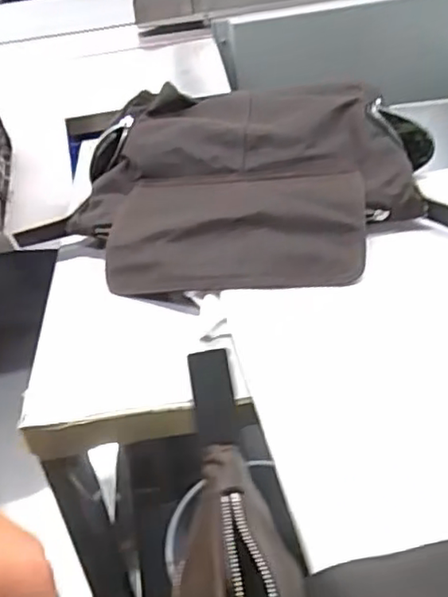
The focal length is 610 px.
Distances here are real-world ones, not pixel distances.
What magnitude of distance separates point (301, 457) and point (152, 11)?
0.79m

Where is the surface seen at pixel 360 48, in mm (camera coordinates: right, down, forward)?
(245, -449, 1084)

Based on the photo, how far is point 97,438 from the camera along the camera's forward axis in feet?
1.44

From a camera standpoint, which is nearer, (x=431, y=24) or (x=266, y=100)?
(x=266, y=100)

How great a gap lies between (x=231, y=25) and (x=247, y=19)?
0.06 m

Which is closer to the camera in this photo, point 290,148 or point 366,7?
point 290,148

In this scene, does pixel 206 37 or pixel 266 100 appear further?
pixel 206 37

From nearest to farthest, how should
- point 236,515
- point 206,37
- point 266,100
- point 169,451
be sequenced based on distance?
1. point 236,515
2. point 266,100
3. point 206,37
4. point 169,451

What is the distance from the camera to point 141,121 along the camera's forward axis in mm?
641

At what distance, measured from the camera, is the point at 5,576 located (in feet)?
0.85

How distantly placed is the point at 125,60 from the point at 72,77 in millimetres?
98

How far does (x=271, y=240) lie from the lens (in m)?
0.51

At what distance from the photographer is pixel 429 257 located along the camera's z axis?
53.6 centimetres

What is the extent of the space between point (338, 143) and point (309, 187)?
2.63 inches

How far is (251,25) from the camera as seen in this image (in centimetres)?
101.0

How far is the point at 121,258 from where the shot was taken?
534mm

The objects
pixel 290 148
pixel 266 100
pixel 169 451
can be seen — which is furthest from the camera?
pixel 169 451

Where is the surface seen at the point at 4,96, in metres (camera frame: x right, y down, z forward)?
(-0.376, -0.346, 1.034)

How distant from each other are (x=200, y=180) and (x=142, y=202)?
2.44 inches

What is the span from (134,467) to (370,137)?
0.87 metres

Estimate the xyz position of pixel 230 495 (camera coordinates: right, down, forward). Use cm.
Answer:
(0.3, 9.5, 30.2)

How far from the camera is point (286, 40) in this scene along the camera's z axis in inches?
41.17

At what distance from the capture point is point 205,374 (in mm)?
418
